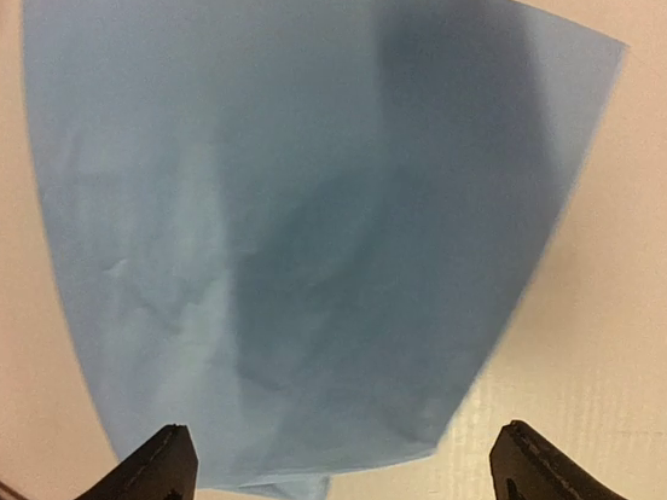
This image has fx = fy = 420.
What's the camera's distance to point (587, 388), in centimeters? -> About 15.1 centimeters.
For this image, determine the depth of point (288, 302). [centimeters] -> About 14.0 centimeters.
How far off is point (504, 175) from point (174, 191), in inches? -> About 4.5 inches.
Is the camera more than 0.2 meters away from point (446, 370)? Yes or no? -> No.
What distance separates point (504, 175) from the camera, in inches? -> About 4.3 inches.
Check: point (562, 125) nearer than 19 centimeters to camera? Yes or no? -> Yes.
